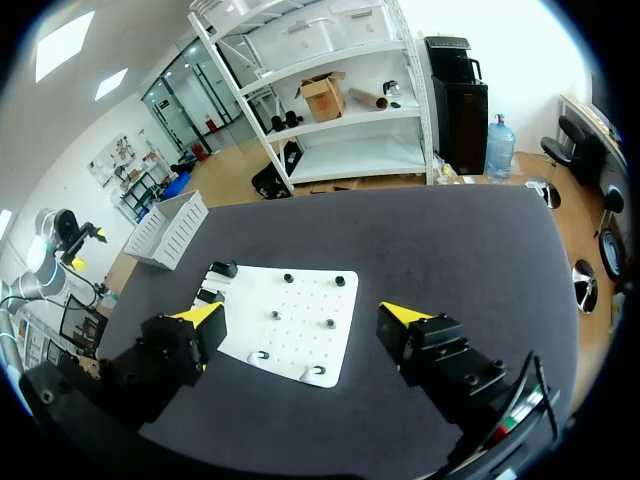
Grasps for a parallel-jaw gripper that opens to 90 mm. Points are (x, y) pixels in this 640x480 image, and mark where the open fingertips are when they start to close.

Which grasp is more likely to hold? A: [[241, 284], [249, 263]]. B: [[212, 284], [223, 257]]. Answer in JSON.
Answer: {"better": "B", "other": "misses"}

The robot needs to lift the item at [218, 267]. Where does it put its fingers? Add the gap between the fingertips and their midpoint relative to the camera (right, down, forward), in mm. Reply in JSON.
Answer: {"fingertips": [[220, 287], [233, 256]], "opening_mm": 67, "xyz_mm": [-149, 72, 370]}

